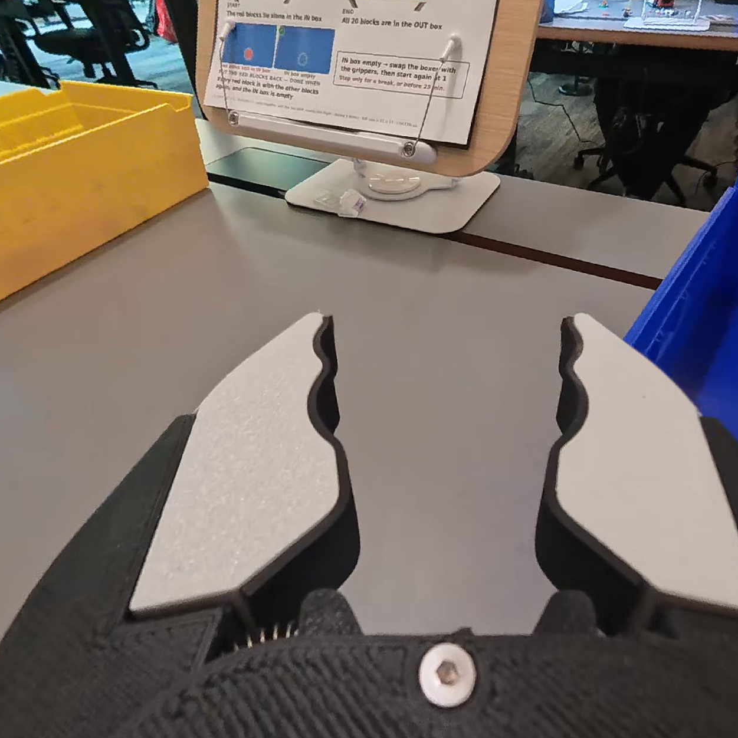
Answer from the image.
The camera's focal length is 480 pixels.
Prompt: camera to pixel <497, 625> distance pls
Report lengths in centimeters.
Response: Close to 22.1 centimeters.

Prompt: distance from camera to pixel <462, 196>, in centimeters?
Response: Looks like 53.3 centimeters.

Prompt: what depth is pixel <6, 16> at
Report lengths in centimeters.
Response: The camera is 294.4 centimeters from pixel <6, 16>.

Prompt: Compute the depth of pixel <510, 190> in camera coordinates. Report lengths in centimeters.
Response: I'd estimate 53.8 centimeters.

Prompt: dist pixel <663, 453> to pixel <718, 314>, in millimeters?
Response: 357 millimeters or so.

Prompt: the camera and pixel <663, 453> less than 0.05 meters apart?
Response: No.

